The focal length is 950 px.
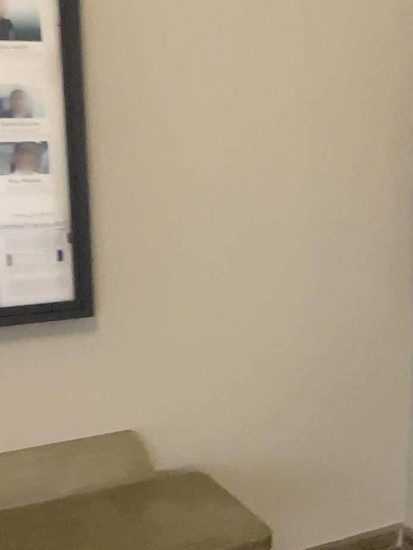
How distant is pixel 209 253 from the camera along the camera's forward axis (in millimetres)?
2871

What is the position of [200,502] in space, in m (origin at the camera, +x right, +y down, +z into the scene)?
(-0.02, 0.64, 2.66)

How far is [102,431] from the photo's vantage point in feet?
9.26

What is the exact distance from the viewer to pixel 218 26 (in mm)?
2761

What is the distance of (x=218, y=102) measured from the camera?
9.19 feet

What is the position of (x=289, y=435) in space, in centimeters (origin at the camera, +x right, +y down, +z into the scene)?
(27, 53, 310)

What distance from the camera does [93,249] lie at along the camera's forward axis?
2688 mm

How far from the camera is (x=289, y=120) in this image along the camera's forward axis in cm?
291

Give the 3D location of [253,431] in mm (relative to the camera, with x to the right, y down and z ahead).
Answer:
(152, 506, 3041)

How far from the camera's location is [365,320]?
10.3 feet

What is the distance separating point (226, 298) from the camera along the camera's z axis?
115 inches

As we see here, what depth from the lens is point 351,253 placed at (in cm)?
307
